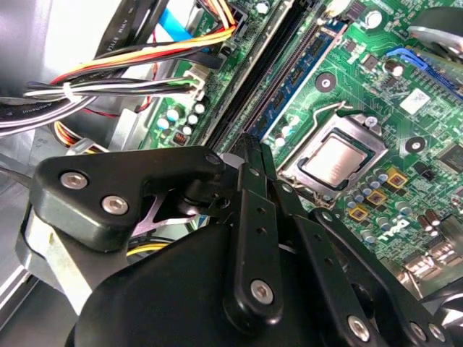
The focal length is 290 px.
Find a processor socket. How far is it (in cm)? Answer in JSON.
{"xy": [330, 159], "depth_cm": 19.1}
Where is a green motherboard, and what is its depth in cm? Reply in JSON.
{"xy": [351, 116], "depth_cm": 17.7}
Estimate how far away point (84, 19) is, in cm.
18.1
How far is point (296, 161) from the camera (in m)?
0.197
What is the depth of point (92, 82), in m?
0.130
